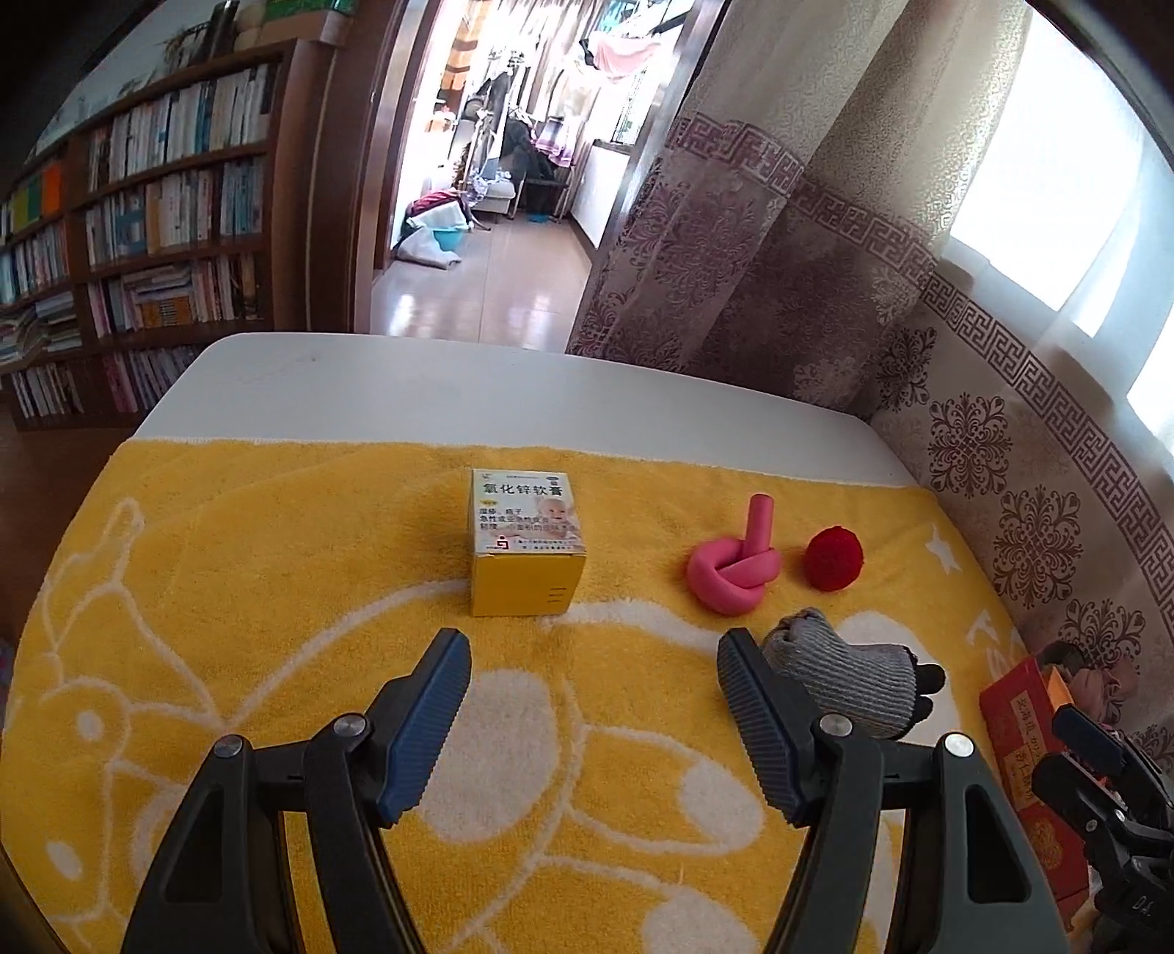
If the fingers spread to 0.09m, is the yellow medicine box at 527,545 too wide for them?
No
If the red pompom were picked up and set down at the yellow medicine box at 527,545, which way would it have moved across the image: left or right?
Left
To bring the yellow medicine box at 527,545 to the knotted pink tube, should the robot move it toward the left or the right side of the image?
Right
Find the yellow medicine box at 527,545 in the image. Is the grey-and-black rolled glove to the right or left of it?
Right
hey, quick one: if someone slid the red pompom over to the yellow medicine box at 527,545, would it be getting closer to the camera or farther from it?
Closer
